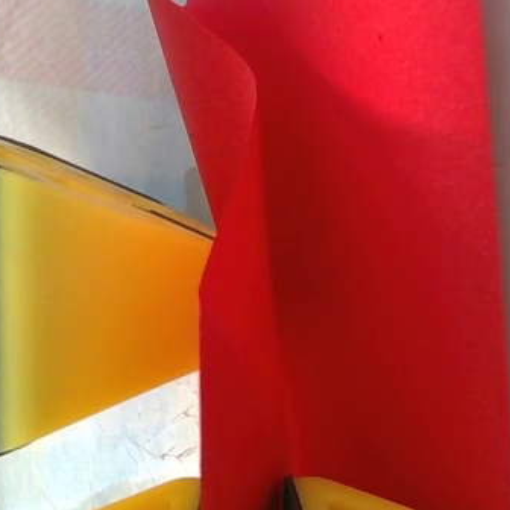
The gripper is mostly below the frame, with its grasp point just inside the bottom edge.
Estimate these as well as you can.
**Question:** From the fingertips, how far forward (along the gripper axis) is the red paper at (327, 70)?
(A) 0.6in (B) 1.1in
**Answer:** (B)

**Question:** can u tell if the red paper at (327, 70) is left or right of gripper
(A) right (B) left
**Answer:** (A)

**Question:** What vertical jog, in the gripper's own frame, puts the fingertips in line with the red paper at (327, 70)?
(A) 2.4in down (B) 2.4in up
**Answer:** (B)

